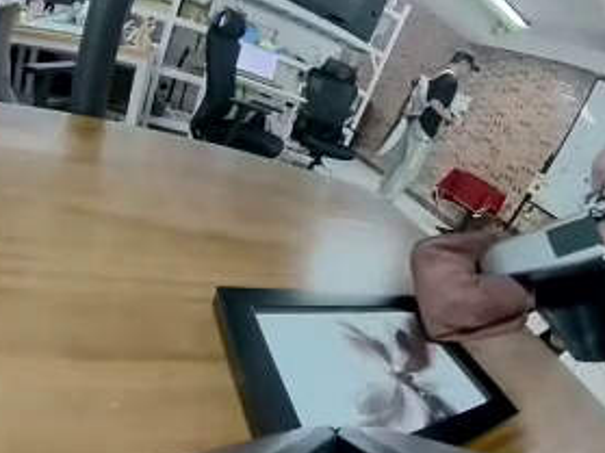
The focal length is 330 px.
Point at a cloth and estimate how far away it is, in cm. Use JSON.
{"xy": [454, 291], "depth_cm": 20.5}
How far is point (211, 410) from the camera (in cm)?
12.2
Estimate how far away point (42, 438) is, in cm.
8.2
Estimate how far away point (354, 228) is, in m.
0.358
